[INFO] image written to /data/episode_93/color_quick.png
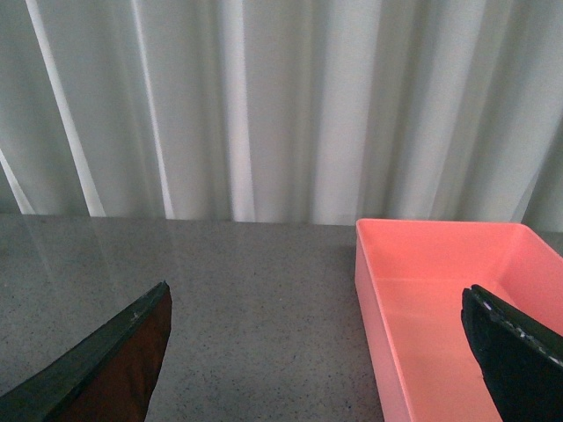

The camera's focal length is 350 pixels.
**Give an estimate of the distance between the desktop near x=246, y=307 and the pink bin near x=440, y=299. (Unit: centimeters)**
28.2 cm.

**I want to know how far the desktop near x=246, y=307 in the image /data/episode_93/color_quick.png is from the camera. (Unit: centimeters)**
49.9 cm.

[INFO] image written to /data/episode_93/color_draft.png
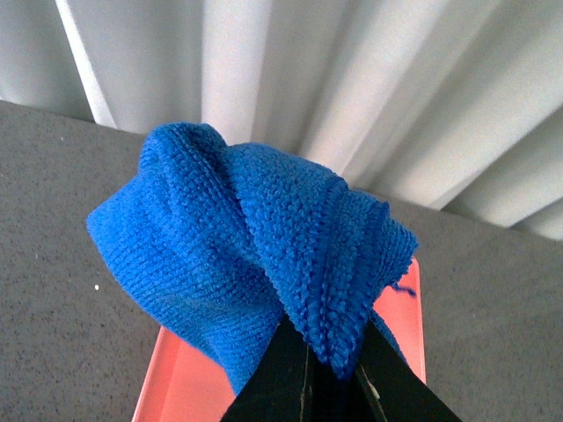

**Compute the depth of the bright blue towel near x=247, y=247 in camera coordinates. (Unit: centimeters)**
8.7 cm.

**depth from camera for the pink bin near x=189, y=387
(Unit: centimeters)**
37.4 cm.

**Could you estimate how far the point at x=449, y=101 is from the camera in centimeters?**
43.1 cm.

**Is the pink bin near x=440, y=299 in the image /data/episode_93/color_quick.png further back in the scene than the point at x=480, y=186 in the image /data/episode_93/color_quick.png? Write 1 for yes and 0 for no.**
0

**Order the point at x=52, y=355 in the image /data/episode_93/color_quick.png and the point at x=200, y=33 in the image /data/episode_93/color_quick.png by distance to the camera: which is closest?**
The point at x=52, y=355 in the image /data/episode_93/color_quick.png.

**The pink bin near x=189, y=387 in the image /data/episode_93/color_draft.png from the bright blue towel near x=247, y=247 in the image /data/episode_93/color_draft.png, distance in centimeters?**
34.9 cm.

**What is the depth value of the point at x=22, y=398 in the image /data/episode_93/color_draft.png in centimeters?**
34.3 cm.

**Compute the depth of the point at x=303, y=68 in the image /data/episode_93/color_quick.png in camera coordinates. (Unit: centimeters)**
58.7 cm.

